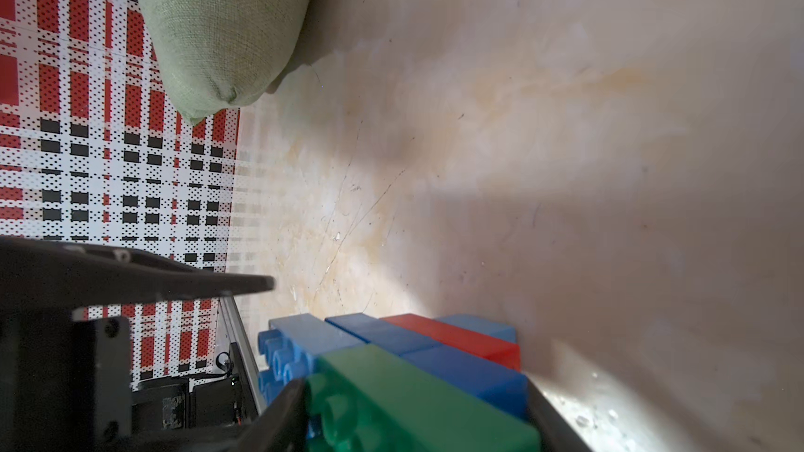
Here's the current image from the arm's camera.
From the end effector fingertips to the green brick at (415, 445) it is 0.04 metres.
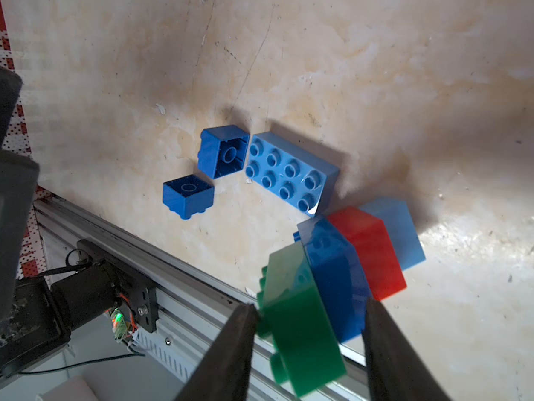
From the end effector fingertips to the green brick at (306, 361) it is 0.01 metres.
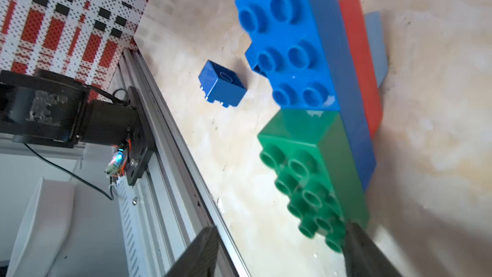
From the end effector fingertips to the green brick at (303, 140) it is 0.04 metres.
